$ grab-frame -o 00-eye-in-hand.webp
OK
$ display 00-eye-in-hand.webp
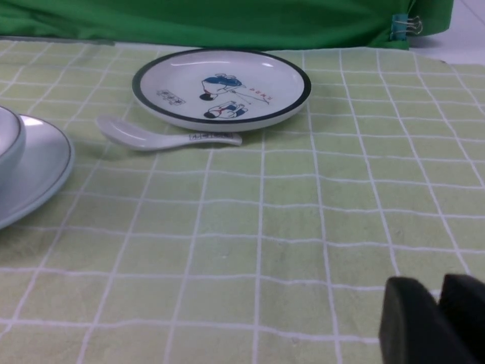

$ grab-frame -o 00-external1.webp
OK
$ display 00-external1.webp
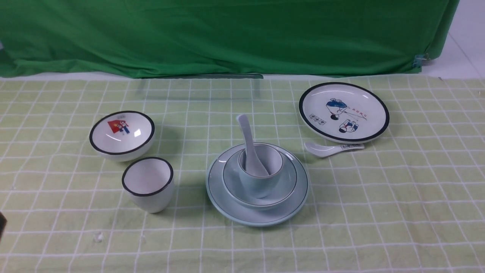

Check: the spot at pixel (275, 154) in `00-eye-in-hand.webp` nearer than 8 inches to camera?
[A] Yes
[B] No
[B]
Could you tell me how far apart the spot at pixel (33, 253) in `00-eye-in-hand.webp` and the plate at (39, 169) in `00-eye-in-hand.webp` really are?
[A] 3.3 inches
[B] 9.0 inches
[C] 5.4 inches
[A]
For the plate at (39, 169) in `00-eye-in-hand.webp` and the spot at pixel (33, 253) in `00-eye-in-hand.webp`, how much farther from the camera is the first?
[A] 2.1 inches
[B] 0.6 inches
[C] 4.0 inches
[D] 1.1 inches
[A]
